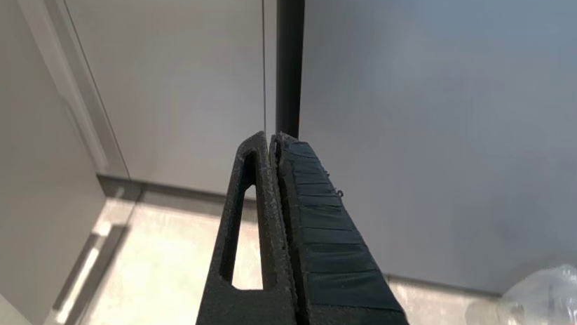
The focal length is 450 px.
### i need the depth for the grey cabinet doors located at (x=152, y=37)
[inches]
about 26.0in

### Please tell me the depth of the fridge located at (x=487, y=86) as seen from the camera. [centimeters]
about 54.8cm

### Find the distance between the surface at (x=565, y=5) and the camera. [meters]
about 0.470m

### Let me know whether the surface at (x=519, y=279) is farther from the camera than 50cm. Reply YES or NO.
YES

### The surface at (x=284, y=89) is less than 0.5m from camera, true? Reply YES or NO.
NO

